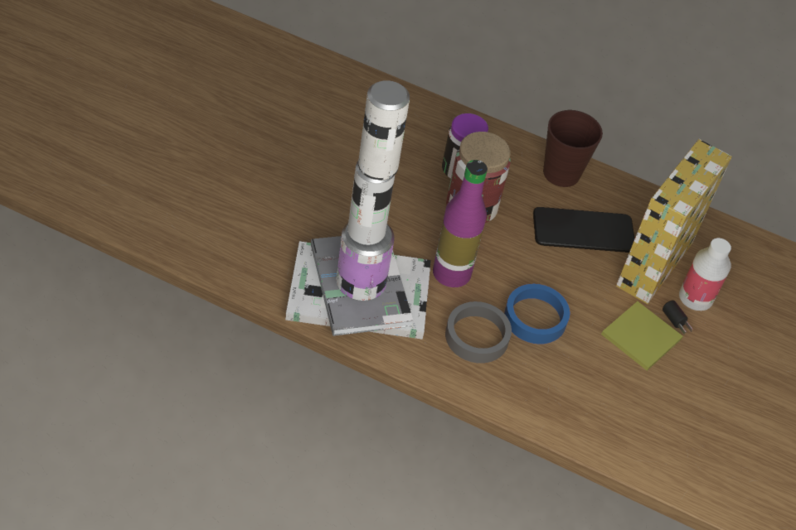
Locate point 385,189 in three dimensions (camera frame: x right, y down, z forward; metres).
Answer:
(-0.017, -0.100, 1.654)

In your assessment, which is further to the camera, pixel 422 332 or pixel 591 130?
pixel 591 130

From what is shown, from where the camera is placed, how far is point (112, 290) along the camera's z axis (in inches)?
104.52

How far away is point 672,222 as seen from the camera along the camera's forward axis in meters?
1.781

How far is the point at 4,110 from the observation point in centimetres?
202.0

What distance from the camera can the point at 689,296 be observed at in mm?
1907

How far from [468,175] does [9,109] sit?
792 millimetres

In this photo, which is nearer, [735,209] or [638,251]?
[638,251]

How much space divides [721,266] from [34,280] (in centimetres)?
148.2

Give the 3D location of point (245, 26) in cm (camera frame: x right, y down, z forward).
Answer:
(-27.1, -42.4, 221.9)

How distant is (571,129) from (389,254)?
46.3 cm

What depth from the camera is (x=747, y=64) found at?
133.08 inches

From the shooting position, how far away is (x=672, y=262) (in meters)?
1.909

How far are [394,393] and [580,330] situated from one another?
0.773 meters

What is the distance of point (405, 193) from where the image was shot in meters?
2.005

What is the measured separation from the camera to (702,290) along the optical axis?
1.883 meters
